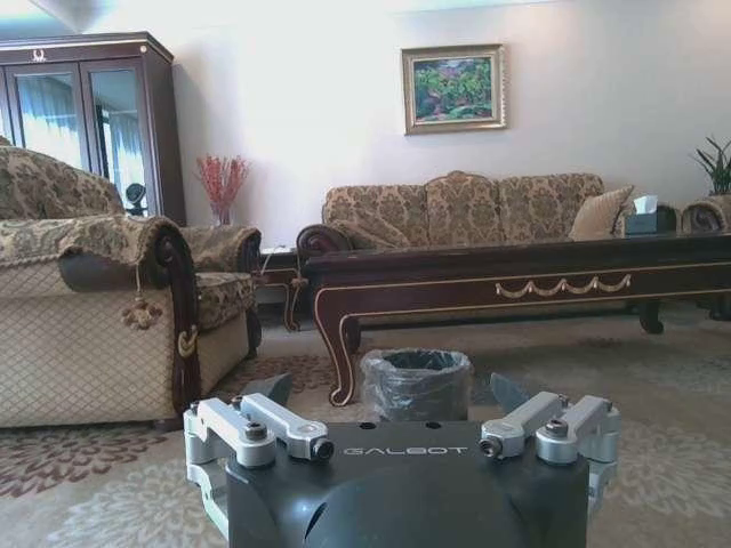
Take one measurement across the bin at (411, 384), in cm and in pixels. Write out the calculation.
Physical size ≈ 24.5 cm
Opposite edges: (361, 384), (470, 384)
Size in pixels = 470 − 361 = 109 px
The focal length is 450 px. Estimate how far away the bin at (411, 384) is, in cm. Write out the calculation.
Distance from the camera = focal length × physical size ÷ size in pixels = 450 × 24.5 ÷ 109 = 101.1 cm
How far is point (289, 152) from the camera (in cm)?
350.8
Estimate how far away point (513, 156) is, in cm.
349.8
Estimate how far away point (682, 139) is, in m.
3.465
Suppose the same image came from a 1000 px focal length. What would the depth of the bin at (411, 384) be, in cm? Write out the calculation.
Distance from the camera = focal length × physical size ÷ size in pixels = 1000 × 24.5 ÷ 109 = 224.8 cm
